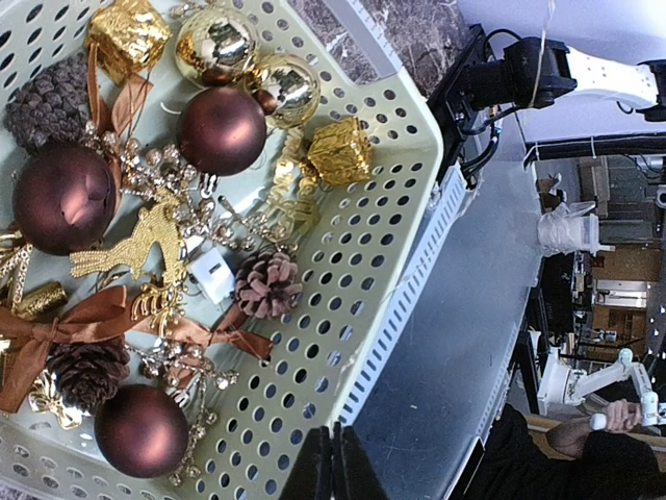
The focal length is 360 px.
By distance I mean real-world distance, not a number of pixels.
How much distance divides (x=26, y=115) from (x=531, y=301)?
81.4 centimetres

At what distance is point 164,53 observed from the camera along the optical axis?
0.16 metres

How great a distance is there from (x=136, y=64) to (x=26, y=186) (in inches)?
3.06

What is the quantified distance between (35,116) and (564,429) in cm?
109.4

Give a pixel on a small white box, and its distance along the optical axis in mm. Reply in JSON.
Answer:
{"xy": [213, 276], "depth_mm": 192}

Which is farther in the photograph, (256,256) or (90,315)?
(256,256)

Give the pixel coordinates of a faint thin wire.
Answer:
(356,359)

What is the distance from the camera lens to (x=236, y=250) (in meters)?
0.21

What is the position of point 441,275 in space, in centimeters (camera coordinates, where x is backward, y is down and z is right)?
(-39.0, 2.7, 13.3)

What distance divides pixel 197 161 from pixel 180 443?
0.14 m

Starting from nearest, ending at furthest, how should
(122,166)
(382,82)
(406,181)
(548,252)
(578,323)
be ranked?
(122,166) → (382,82) → (406,181) → (548,252) → (578,323)

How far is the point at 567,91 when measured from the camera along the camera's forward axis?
330 mm

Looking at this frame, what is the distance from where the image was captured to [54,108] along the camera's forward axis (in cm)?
11.5

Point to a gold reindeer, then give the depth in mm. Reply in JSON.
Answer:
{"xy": [135, 245], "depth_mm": 162}

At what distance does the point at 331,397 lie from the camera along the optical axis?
0.536 feet

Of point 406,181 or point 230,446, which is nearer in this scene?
point 230,446

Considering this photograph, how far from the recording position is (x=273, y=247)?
21.8cm

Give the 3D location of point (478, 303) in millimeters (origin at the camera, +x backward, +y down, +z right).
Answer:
(-472, 74, 219)

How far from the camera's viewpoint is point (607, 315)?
421.6 centimetres

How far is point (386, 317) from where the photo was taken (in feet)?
1.04
